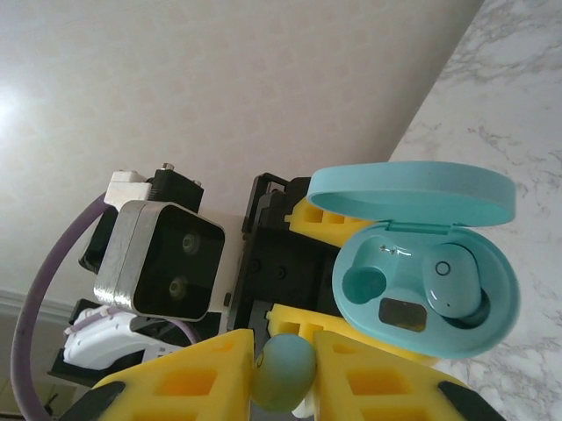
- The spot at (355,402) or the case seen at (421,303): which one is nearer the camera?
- the spot at (355,402)
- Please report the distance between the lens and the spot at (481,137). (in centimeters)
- about 51.2 cm
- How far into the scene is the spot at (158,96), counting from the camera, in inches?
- about 23.0 in
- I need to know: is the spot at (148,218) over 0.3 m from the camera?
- no
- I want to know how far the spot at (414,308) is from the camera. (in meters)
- about 0.106 m
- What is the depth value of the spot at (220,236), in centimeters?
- about 15.1 cm
